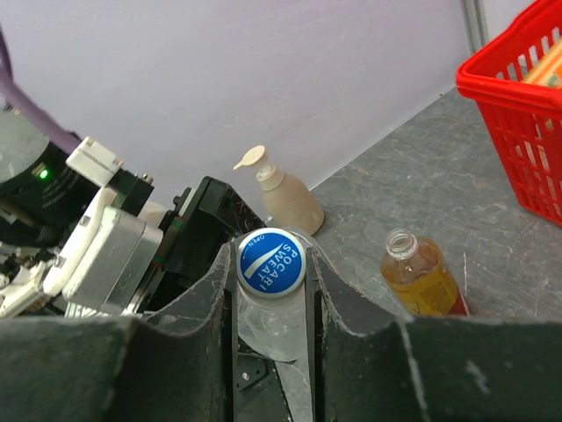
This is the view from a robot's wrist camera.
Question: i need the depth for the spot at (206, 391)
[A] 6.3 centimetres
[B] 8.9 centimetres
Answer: A

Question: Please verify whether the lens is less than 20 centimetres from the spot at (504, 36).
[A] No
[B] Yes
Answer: A

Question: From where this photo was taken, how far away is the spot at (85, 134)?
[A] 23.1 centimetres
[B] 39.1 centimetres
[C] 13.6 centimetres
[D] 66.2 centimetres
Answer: D

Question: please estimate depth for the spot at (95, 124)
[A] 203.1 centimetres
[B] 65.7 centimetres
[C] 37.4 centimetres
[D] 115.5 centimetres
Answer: B

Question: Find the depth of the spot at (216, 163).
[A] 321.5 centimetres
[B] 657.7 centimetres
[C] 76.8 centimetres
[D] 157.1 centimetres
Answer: C

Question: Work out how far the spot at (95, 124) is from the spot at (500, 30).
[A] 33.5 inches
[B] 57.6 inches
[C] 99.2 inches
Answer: A

